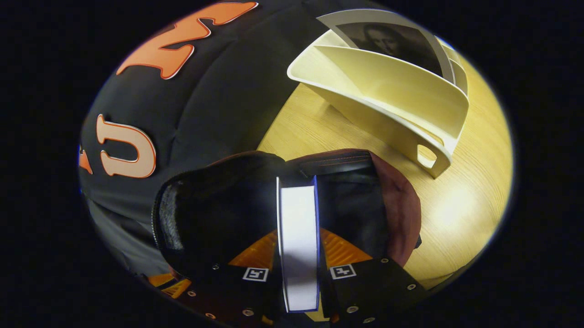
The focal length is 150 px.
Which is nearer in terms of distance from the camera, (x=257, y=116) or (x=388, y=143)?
(x=388, y=143)

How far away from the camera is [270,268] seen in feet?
0.23

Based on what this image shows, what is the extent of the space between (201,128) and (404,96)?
508 millimetres

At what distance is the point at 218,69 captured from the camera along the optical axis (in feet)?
0.87

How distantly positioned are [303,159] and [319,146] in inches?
4.83

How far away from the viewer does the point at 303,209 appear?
11.4 centimetres

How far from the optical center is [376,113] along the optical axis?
113mm

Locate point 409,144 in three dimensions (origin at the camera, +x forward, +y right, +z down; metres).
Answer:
(0.128, 0.134, -0.031)

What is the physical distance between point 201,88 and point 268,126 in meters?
0.29

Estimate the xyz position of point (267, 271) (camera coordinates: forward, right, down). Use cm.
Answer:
(6.1, -1.4, 6.6)

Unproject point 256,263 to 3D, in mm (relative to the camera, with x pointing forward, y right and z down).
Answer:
(74, -23, 71)

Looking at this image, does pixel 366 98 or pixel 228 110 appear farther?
pixel 228 110

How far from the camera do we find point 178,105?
270 millimetres

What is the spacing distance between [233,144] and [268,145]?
128 millimetres

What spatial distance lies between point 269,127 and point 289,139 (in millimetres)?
138

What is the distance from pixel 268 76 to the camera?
367 mm

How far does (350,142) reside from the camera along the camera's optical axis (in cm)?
29.2

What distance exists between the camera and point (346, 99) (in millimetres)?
132

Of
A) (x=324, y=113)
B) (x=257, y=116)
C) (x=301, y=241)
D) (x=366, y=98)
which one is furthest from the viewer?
(x=257, y=116)

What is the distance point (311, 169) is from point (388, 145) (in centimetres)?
16.0

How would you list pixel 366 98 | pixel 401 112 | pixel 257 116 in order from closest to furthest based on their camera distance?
1. pixel 401 112
2. pixel 366 98
3. pixel 257 116

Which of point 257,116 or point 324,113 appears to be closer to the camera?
point 324,113

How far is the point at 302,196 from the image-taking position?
4.60 inches
